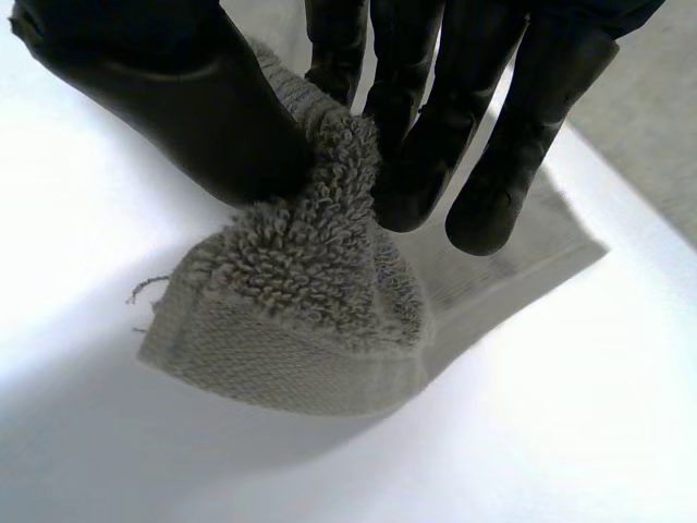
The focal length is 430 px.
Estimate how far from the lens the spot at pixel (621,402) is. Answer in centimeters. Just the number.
26.5

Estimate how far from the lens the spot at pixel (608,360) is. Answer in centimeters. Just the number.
28.5

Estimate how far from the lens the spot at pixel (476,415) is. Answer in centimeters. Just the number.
20.0

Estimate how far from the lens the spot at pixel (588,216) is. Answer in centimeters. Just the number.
42.2

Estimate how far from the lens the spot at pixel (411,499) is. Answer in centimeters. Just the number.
16.0

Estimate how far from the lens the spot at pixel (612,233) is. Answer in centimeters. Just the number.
42.6

